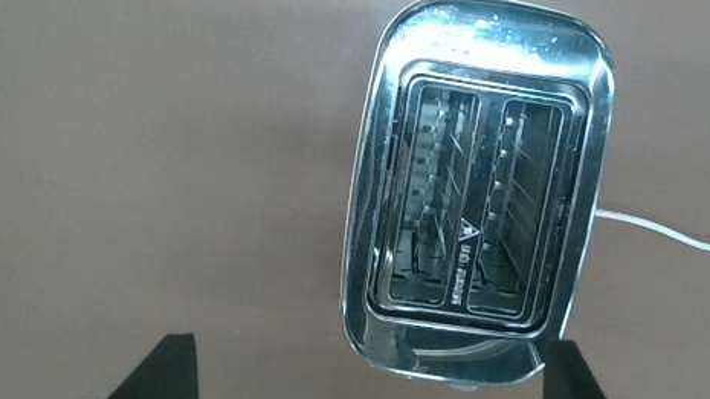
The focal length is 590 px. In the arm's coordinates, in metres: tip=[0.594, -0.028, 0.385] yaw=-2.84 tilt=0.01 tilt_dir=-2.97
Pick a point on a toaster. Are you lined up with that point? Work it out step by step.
Toaster: pixel (475, 188)
Spot straight below the gripper: (391, 194)
Offset right in the image ≈ 0.053 m
Offset up in the image ≈ 0.001 m
Image right, in the arm's axes = (cos(yaw), sin(yaw)) = (cos(-2.84), sin(-2.84)) = (-0.955, -0.297)
Image up, in the arm's axes = (-sin(yaw), cos(yaw)) = (0.297, -0.955)
Move = offset right × image right + offset up × image up = 0.053 × (-0.955, -0.297) + 0.001 × (0.297, -0.955) = (-0.050, -0.017) m
Goal = tip + move = (0.594, -0.028) + (-0.050, -0.017) = (0.544, -0.045) m
Distance to move = √((-0.050)² + (-0.017)²) = 0.053 m
Lined up (within 0.02 m)? 0.053 ≥ 0.02, so no
